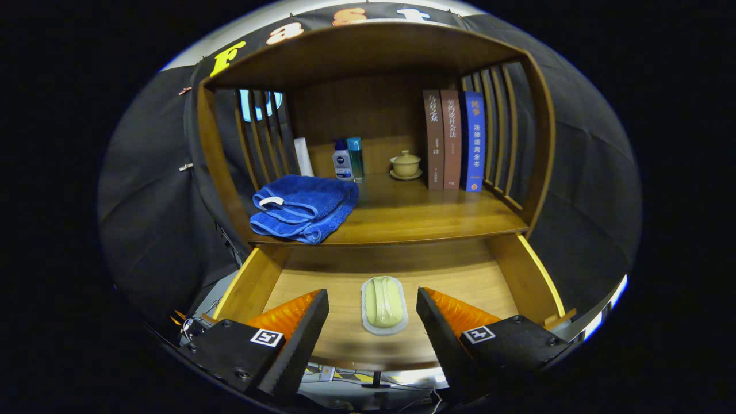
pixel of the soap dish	(383, 305)
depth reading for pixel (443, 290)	29.6 centimeters
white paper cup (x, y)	not visible
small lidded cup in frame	yes
